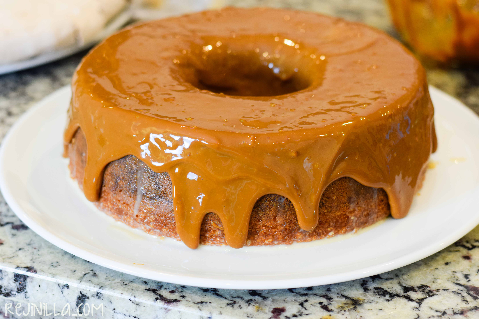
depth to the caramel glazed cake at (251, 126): 44.7 cm.
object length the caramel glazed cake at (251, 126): 23.5 cm.
